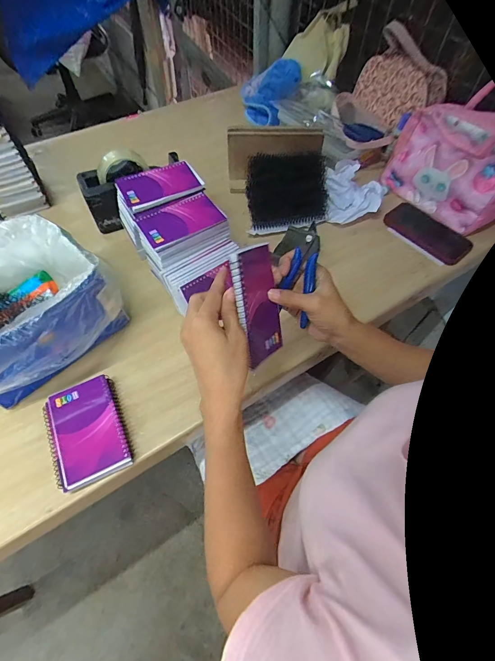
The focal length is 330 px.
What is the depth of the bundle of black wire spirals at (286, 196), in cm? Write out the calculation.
Edges: (245, 192), (327, 192)
Real span parallel to the image plane ≈ 17.2 cm
Apparent span = 327 - 245 = 82 px
Distance from the camera = focal length × real span / apparent span = 330 × 17.2 / 82 = 69.2 cm
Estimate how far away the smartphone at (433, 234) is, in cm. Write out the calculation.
Edges: (389, 212), (464, 257)
Real span parallel to the image plane ≈ 18.1 cm
Apparent span = √((464 - 389)² + (257 - 212)²) = 87 px
Distance from the camera = focal length × real span / apparent span = 330 × 18.1 / 87 = 68.7 cm
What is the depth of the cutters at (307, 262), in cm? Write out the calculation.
Edges: (313, 223), (302, 328)
Real span parallel to the image plane ≈ 12.9 cm
Apparent span = √((313 - 302)² + (328 - 223)²) = 106 px
Distance from the camera = focal length × real span / apparent span = 330 × 12.9 / 106 = 40.2 cm
